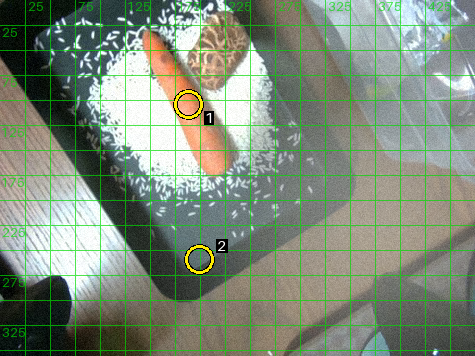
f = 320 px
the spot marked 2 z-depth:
30 centimetres
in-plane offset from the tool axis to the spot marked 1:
left 3 centimetres, then up 1 centimetre
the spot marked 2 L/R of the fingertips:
left
